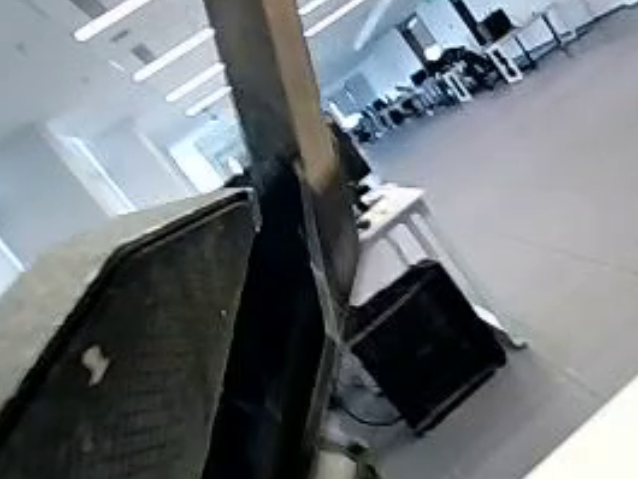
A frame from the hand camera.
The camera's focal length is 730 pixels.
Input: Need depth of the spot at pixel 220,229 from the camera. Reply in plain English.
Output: Seen from the camera, the spot at pixel 220,229 lies at a depth of 94 mm.
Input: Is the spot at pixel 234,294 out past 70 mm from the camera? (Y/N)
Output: Y
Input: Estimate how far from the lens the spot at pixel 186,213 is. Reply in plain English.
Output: The z-distance from the camera to the spot at pixel 186,213 is 89 mm.
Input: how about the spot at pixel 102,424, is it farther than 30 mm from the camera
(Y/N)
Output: Y
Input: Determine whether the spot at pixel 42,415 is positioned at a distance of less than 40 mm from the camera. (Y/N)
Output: N
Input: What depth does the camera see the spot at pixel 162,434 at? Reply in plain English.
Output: As far as I can tell, the spot at pixel 162,434 is 81 mm from the camera.
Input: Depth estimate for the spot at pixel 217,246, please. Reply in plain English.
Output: The spot at pixel 217,246 sits 93 mm from the camera.
